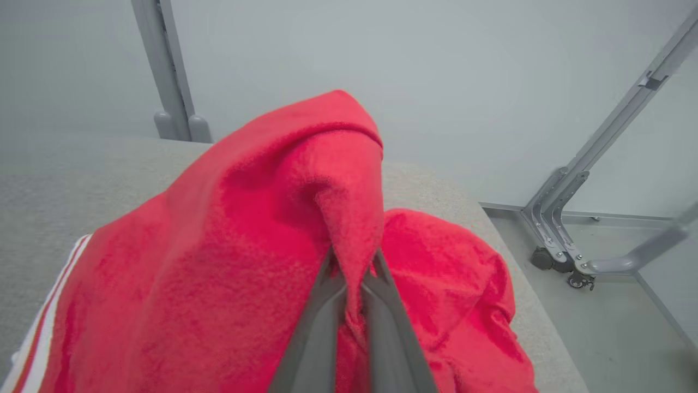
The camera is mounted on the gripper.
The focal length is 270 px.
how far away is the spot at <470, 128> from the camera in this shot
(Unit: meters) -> Close to 0.670m.
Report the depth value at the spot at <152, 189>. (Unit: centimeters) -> The depth is 26.0cm.
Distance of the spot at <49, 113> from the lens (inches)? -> 22.2in.
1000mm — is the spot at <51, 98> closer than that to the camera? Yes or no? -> Yes
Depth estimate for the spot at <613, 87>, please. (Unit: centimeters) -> 61.4cm from the camera.
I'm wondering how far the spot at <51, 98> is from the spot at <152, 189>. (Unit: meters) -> 0.569m
